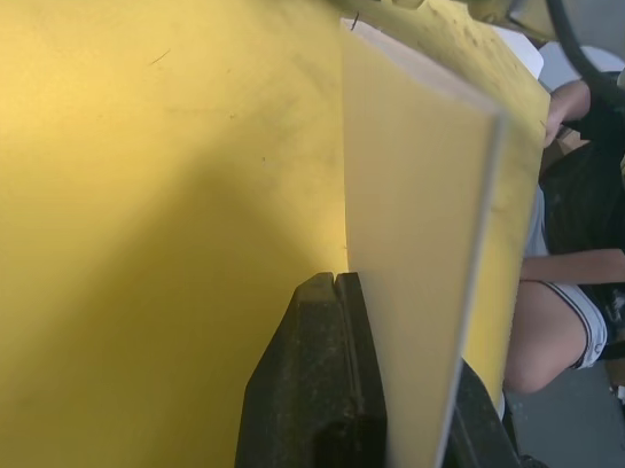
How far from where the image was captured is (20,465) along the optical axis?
70mm

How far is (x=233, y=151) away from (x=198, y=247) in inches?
1.42

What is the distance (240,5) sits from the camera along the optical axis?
0.551ft

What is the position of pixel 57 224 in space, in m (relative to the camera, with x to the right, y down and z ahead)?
(-0.051, -0.002, 0.090)

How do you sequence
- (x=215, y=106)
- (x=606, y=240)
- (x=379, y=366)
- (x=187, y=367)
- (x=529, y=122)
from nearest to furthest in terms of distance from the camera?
(x=379, y=366), (x=187, y=367), (x=215, y=106), (x=529, y=122), (x=606, y=240)

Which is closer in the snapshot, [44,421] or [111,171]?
[44,421]

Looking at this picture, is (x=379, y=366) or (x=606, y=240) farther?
(x=606, y=240)

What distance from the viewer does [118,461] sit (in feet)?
0.253

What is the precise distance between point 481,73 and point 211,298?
27.8 centimetres

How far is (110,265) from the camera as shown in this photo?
0.092 m

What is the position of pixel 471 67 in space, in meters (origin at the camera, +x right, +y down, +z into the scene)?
(0.106, -0.111, 0.304)

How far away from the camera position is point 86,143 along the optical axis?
10.4 cm

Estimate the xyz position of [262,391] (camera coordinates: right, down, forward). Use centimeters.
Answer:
(-0.7, 2.2, 6.3)

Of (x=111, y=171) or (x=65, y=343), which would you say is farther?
(x=111, y=171)

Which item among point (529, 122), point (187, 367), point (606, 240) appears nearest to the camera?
point (187, 367)

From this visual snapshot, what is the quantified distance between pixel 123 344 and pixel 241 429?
0.126 ft

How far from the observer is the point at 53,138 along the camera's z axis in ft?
0.326

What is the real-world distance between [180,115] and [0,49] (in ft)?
0.139

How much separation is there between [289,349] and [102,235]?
0.051m

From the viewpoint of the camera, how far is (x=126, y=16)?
0.128 meters

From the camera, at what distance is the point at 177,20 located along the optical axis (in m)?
0.141

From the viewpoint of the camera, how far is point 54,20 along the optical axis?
0.112 meters
